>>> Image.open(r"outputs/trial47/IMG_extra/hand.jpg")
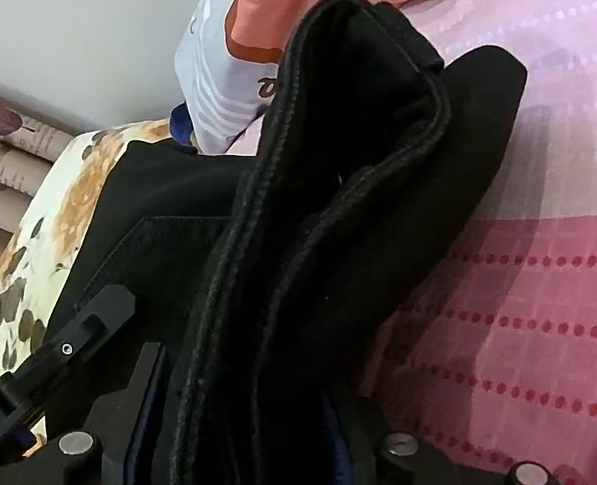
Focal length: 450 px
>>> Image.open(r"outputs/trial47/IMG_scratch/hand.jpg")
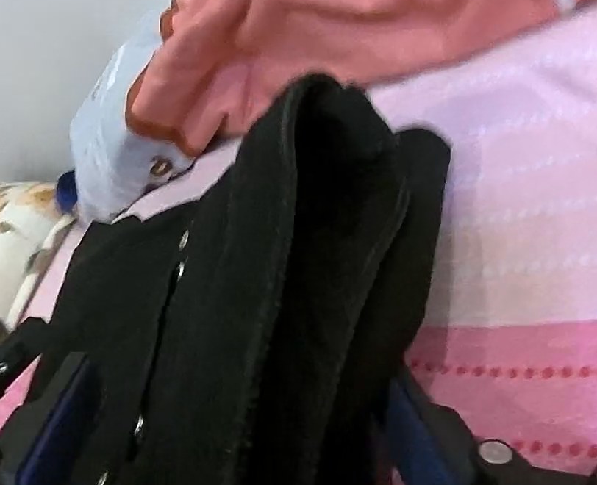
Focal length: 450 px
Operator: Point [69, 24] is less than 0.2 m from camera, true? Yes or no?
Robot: No.
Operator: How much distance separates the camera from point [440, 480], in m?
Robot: 0.075
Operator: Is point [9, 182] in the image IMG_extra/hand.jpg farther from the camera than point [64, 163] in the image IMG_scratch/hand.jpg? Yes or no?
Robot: Yes.
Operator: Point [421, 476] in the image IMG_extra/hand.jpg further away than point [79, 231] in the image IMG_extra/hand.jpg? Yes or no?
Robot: No.
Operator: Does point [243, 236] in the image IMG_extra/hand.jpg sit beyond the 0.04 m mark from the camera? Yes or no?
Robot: Yes.
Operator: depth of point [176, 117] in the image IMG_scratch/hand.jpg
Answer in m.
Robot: 0.286
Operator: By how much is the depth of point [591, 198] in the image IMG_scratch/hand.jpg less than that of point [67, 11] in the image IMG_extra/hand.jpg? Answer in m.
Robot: 0.395
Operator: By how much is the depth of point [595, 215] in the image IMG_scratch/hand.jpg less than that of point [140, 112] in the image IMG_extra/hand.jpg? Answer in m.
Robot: 0.586
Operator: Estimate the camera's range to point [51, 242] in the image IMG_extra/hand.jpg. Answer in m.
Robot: 0.532
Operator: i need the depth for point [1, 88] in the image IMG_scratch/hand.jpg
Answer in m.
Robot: 0.517
